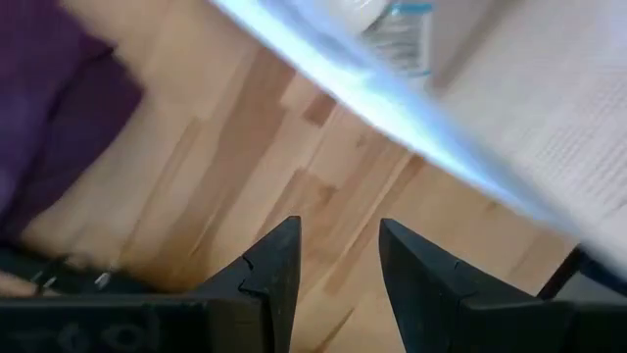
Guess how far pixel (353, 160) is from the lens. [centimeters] Roughly 29.7 cm.
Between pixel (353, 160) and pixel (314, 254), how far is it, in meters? 0.101 m
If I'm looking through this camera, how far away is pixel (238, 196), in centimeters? Pixel (238, 196) sits about 29.1 cm away.
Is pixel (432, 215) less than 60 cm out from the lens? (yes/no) yes
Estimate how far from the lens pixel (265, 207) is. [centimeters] 29.7 cm, roughly.
